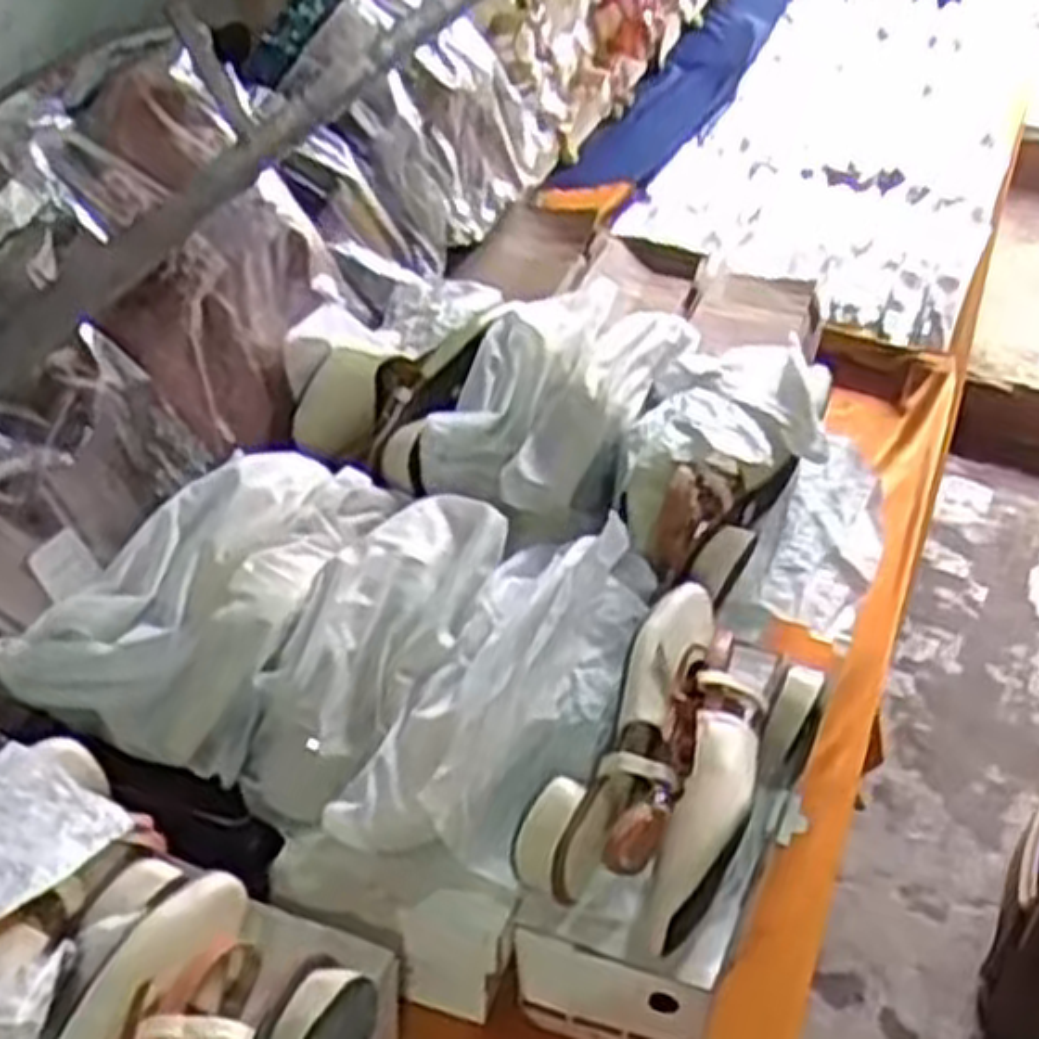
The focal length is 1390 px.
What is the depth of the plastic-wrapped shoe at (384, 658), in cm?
88.5
